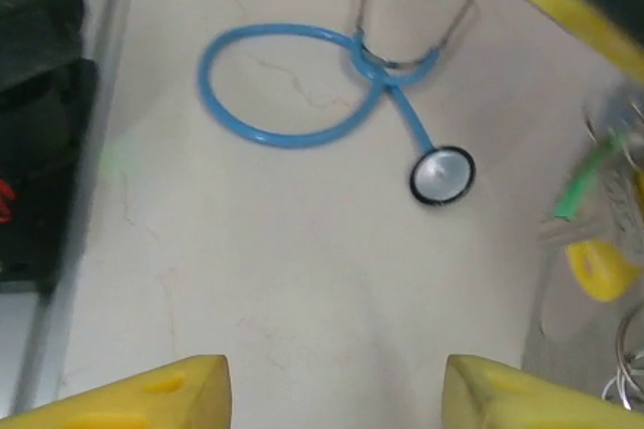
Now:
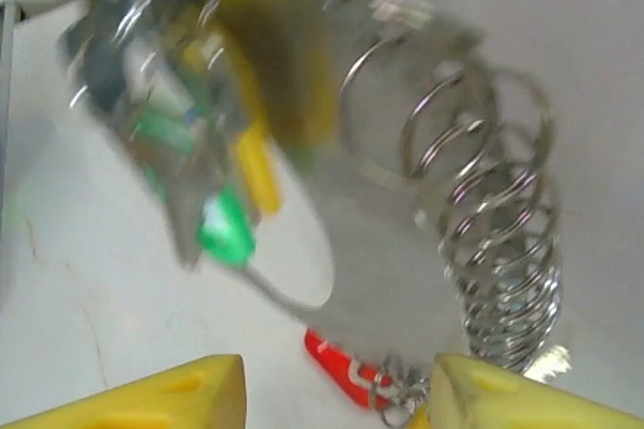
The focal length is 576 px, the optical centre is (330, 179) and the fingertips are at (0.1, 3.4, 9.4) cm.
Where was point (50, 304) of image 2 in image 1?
[134, 261]
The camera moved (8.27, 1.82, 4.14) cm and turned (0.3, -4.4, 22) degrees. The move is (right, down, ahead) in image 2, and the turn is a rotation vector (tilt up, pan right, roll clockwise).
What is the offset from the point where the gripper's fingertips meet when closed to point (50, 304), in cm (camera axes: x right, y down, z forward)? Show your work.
Same point in image 1: (134, 261)
Lens distortion: small
Corrected for the turn = (134, 261) rotated by (-0.3, 4.4, -22) degrees = (225, 320)
Disparity in x = 225 - 50 = 175 px
Pixels from centre = 225 - 330 = -105 px
Depth = (focal length * move right - pixels from centre * move ahead) / disparity = (576 * 8.27 - (-105) * 4.14) / 175 = (4763.52 - (-434.7)) / 175 = 5198.22 / 175 = 29.7 cm
Right of the camera ~ -14.6 cm
Down from the camera ~ 6.5 cm
Offset = (right, down, depth) - fingertips = (-14.6, 6.5, 29.7) - (0.1, 3.4, 9.4) = (-14.7, 3.1, 20.3) cm
Between the fingers? no
